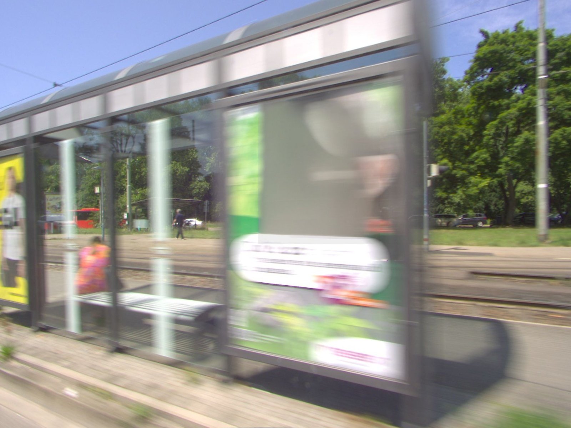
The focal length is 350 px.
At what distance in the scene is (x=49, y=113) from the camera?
3.72 metres

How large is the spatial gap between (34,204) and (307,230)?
3450mm

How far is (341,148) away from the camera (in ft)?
7.36

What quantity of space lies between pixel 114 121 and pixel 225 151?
152cm

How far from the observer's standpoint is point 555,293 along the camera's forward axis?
21.0ft

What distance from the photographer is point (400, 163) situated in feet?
6.75

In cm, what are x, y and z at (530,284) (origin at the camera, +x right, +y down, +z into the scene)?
(547, 153, 820)

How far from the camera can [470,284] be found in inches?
285

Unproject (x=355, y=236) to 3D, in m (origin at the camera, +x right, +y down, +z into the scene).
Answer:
(0.43, 0.13, 2.20)

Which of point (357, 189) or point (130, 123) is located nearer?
point (357, 189)

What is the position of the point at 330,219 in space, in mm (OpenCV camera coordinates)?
(285, 37, 2275)

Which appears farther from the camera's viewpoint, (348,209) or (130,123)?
(130,123)

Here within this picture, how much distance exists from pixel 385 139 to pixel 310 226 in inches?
27.2

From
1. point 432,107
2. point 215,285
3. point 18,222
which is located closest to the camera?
point 432,107

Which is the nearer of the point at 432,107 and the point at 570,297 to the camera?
the point at 432,107

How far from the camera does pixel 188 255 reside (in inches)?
530

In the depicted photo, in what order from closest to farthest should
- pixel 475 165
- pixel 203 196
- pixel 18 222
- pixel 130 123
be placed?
pixel 130 123
pixel 18 222
pixel 475 165
pixel 203 196

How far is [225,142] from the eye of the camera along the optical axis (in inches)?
101

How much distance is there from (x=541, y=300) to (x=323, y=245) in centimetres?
596

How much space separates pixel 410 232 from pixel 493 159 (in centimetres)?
3491

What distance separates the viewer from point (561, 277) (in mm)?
7991

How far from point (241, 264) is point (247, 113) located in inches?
41.3

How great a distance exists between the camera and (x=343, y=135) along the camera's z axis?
2242 millimetres
